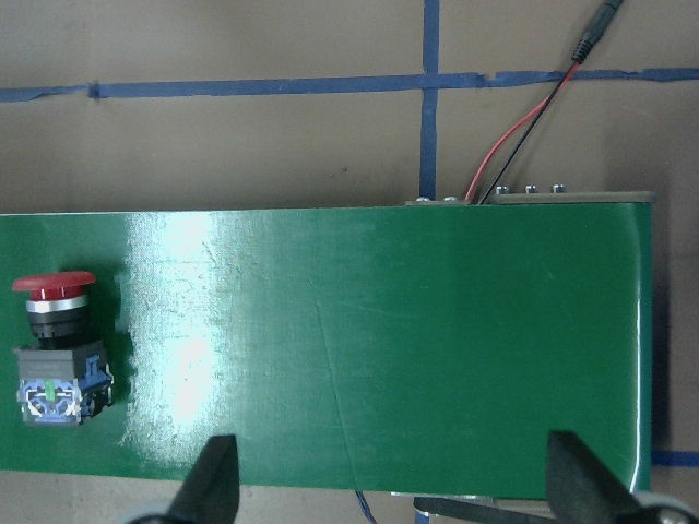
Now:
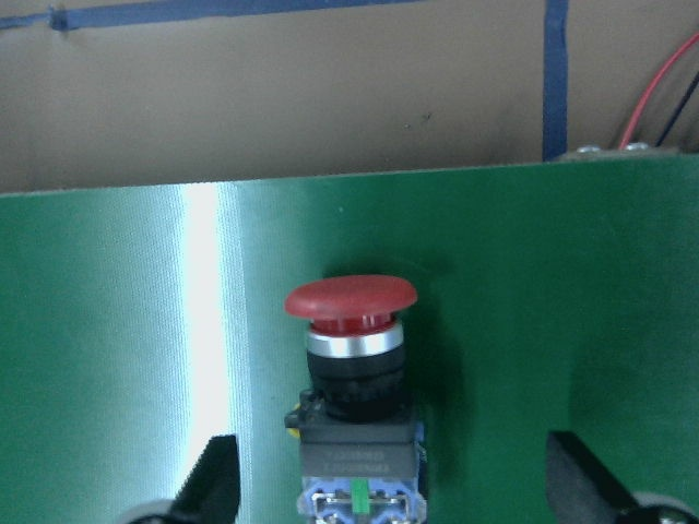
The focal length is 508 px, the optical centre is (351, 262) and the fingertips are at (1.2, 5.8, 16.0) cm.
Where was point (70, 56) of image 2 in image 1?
[100, 116]
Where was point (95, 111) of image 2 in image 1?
[115, 156]
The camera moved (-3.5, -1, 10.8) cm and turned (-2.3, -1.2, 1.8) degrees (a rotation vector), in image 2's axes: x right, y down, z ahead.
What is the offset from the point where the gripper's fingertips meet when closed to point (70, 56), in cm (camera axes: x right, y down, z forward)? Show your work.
Same point in image 1: (100, 116)
Lens distortion: small
Corrected for the turn = (100, 116) rotated by (2.3, 1.2, -1.8) degrees = (105, 103)
Parallax in y = 103 - 56 = 47 px
Pixels from centre = 103 - 262 = -159 px
Depth = (focal length × move down - pixels from centre × move ahead) / parallax = (508 × (-1) - (-159) × 10.8) / 47 = (-508 - (-1717.2)) / 47 = 1209.2 / 47 = 25.7 cm
Right of the camera = (x - centre x) × depth / focal length = (70 - 351) × 25.7 / 508 = -14.2 cm
Down from the camera = (y - centre y) × depth / focal length = (56 - 262) × 25.7 / 508 = -10.4 cm
Offset = (right, down, depth) - fingertips = (-14.2, -10.4, 25.7) - (1.2, 5.8, 16.0) = (-15.4, -16.2, 9.7) cm
Between the fingers? no
